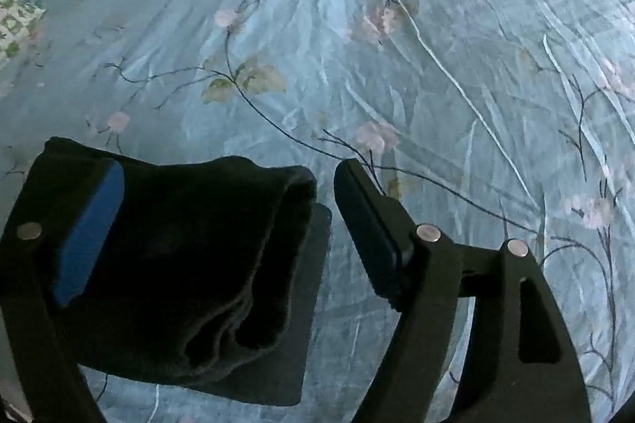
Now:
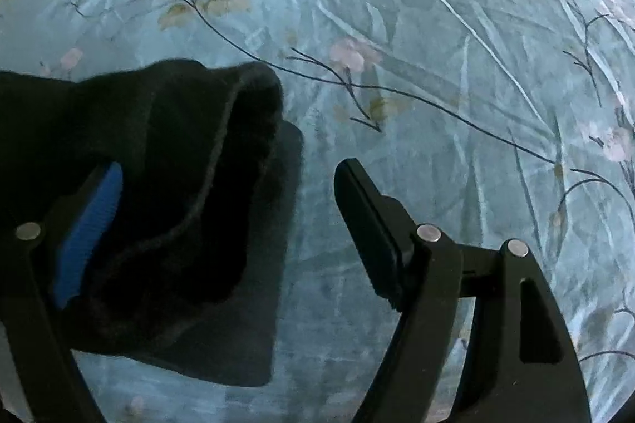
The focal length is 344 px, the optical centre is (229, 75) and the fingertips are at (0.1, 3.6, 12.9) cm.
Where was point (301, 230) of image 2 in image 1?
[328, 286]
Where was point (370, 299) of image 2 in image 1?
[380, 341]
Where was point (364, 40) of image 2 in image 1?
[386, 124]
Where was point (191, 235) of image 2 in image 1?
[246, 299]
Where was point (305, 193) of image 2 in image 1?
[331, 256]
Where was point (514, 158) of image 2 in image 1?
[503, 230]
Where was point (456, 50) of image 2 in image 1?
[463, 135]
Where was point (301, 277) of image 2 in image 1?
[326, 324]
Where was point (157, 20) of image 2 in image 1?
[200, 94]
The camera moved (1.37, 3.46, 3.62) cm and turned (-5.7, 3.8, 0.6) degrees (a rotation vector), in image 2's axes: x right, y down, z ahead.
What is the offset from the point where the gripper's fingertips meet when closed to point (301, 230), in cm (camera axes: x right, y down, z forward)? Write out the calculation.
In image 1: (328, 286)
Lens distortion: too large to triangulate
Depth by eye: about 15.4 cm
Right of the camera: about 3.6 cm
Down from the camera: about 7.6 cm
Offset = (right, down, depth) - fingertips = (3.6, 7.6, 15.4) - (0.1, 3.6, 12.9) = (3.5, 4.0, 2.5) cm
Would closing now pinch that exact spot? no
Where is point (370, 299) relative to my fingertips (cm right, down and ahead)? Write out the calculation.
In image 1: (380, 341)
Lens distortion: too large to triangulate
Depth by eye: about 11.6 cm
Right of the camera: about 6.2 cm
Down from the camera: about 9.7 cm
Offset = (right, down, depth) - fingertips = (6.2, 9.7, 11.6) - (0.1, 3.6, 12.9) = (6.1, 6.1, -1.3) cm
Would closing now pinch that exact spot? no
